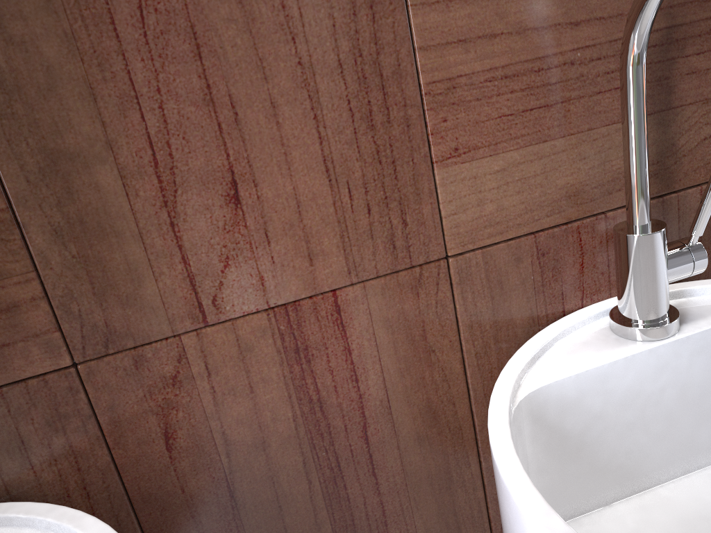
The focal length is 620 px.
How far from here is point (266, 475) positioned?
55 cm

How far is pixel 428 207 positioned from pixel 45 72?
0.30 metres

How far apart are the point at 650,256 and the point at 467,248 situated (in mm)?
148

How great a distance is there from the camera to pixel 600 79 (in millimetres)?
525

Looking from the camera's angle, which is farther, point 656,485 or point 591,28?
point 656,485

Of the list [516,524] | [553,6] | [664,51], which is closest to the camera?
[516,524]

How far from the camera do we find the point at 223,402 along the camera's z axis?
1.71 feet

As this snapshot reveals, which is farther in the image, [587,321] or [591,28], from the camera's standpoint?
[587,321]

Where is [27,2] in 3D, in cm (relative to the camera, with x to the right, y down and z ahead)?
(-22, -17, 40)

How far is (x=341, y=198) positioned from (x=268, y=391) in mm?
177

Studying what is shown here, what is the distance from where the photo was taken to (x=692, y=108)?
0.56 meters

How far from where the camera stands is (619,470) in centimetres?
55

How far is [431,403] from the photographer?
57cm

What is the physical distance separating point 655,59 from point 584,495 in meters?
0.39

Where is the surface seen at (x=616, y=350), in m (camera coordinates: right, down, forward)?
(0.22, 0.07, 0.52)

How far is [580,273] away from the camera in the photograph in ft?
1.89

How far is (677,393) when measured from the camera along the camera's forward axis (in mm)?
540

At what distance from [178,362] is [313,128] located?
0.71 ft

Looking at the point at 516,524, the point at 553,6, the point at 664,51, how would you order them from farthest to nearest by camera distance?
the point at 664,51, the point at 553,6, the point at 516,524

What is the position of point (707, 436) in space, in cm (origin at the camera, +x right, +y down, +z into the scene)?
(32, 16, 56)

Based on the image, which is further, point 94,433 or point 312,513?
point 312,513

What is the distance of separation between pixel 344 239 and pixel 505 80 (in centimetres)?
19

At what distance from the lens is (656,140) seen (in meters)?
0.56
